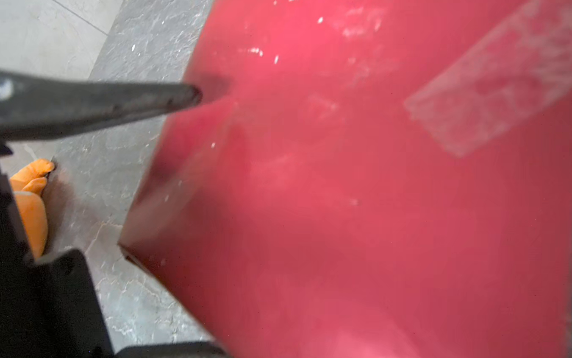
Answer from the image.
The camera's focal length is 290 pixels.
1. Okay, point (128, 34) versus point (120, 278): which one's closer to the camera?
point (120, 278)
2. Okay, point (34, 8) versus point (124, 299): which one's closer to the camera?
point (124, 299)
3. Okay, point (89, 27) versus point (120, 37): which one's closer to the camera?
point (120, 37)
